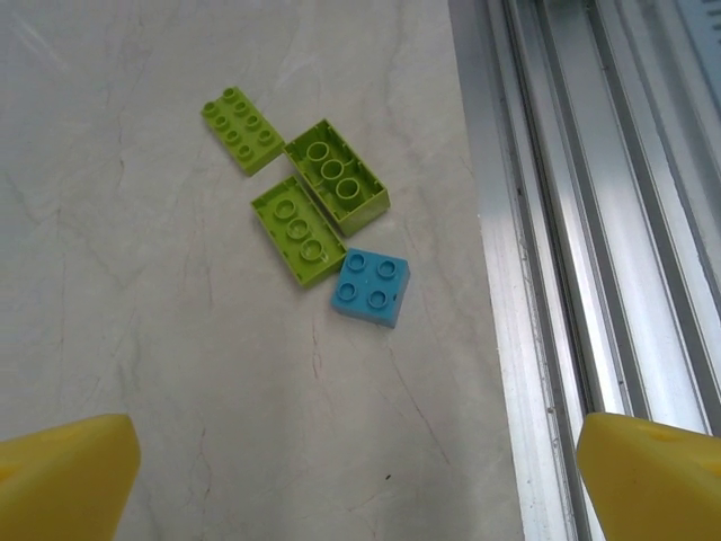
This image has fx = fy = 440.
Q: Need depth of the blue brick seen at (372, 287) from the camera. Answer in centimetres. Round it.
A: Roughly 22 cm from the viewpoint.
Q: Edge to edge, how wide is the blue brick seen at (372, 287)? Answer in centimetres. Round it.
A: I'd say 3 cm.
